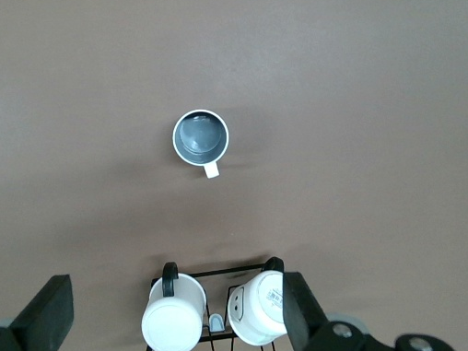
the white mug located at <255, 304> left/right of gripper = right
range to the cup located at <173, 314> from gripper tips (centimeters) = 39.1
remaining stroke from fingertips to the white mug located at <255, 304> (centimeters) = 32.4
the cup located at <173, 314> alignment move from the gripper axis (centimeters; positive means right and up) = [-2.6, -21.6]
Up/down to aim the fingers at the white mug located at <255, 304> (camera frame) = down
